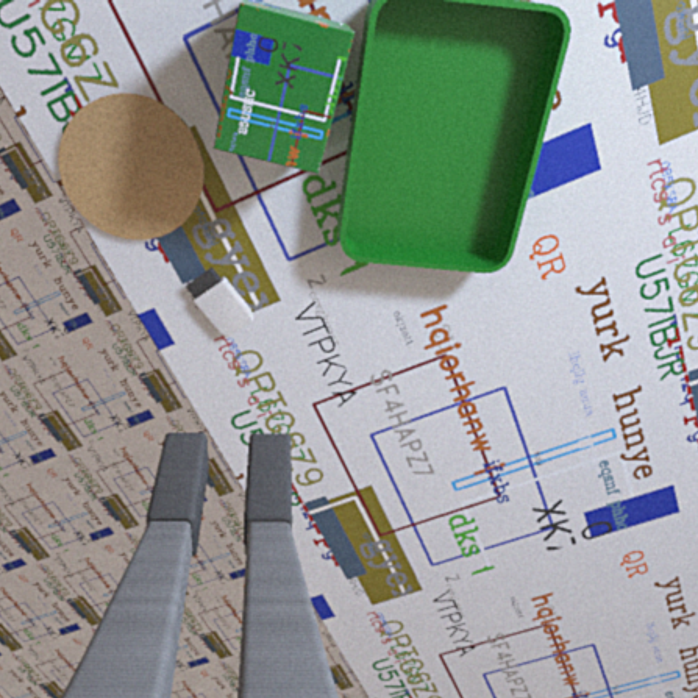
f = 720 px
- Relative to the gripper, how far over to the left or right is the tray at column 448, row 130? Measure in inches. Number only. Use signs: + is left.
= -4.5
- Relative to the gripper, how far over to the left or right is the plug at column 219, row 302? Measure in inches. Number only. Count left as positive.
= 1.4
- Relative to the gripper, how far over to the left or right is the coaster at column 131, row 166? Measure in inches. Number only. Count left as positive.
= 3.4
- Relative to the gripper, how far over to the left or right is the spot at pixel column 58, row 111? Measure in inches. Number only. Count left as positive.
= 5.1
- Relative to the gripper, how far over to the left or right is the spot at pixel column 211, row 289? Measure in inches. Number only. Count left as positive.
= 1.6
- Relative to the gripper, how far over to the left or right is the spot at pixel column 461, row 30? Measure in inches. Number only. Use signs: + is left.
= -4.5
